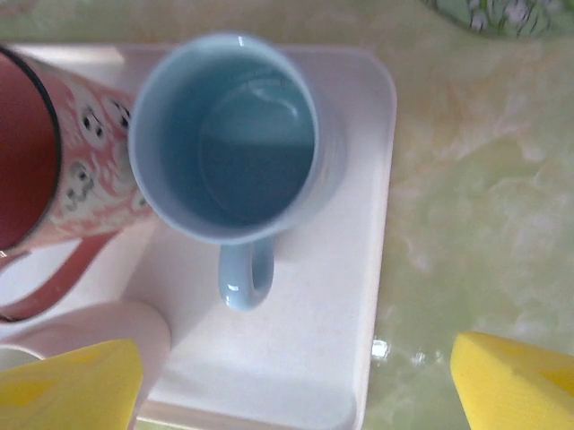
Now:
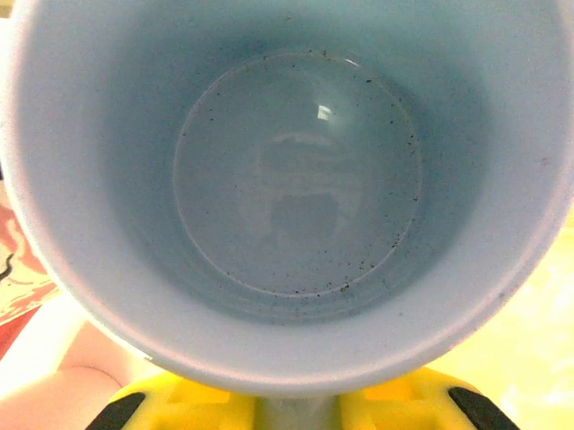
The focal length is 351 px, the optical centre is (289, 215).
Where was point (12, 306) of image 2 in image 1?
[93, 213]
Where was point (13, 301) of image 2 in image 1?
[94, 209]
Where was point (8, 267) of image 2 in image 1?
[93, 183]
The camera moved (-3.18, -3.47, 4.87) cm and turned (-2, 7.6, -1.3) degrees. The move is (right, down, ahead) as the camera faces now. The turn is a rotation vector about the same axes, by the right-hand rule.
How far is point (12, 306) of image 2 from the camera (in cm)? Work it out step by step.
In image 1: (93, 213)
Lens distortion: small
With the camera's turn undone = (93, 213) rotated by (2, -7.6, 1.3) degrees = (27, 195)
Disparity in y = 195 − 306 = -111 px
Pixels from centre = 195 − 215 = -20 px
Depth = (focal length × move down − pixels from centre × move ahead) ÷ disparity = (351 × (-3.47) − (-20) × 4.87) ÷ (-111) = (-1217.97 − (-97.4)) ÷ (-111) = -1120.57 ÷ (-111) = 10.1 cm
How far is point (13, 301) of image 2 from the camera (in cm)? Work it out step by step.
In image 1: (94, 209)
Lens distortion: small
With the camera's turn undone = (94, 209) rotated by (2, -7.6, 1.3) degrees = (28, 190)
Disparity in y = 190 − 301 = -111 px
Pixels from centre = 190 − 215 = -25 px
Depth = (focal length × move down − pixels from centre × move ahead) ÷ disparity = (351 × (-3.47) − (-25) × 4.87) ÷ (-111) = (-1217.97 − (-121.75)) ÷ (-111) = -1096.22 ÷ (-111) = 9.9 cm
